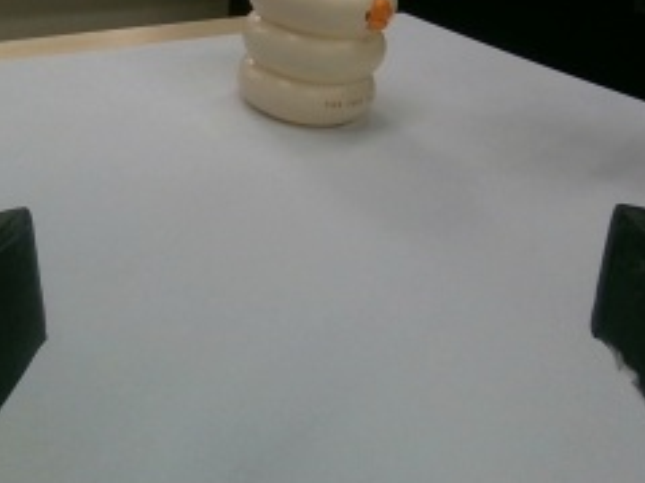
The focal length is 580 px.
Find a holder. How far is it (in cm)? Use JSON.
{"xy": [313, 44], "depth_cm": 37.2}
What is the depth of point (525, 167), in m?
0.399
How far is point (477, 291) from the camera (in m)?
0.276
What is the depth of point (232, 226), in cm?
29.5
